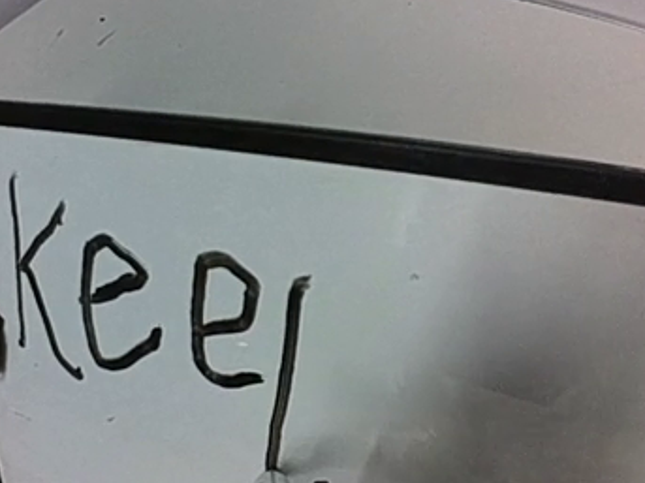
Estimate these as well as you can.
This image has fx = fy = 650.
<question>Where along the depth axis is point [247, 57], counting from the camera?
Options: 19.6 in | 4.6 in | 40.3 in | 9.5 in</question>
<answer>19.6 in</answer>
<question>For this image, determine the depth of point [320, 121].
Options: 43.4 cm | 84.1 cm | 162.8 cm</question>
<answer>43.4 cm</answer>
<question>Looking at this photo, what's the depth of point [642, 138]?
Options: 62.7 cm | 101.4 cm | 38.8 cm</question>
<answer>38.8 cm</answer>
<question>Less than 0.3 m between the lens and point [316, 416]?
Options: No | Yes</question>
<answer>Yes</answer>
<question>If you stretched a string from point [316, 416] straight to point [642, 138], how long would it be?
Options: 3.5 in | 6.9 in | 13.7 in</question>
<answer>13.7 in</answer>
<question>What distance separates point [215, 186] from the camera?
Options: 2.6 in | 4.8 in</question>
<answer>4.8 in</answer>
